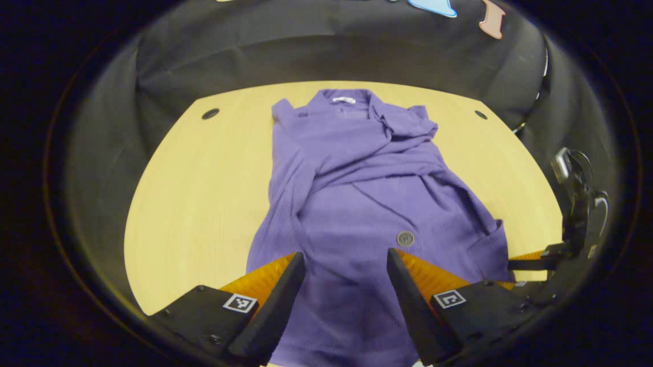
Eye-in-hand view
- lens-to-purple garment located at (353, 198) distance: 24.1 cm
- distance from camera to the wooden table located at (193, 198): 26.2 cm
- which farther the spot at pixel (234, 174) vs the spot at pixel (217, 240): the spot at pixel (234, 174)
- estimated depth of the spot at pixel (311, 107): 36.9 cm
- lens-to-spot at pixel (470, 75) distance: 40.1 cm
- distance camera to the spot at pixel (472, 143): 32.6 cm
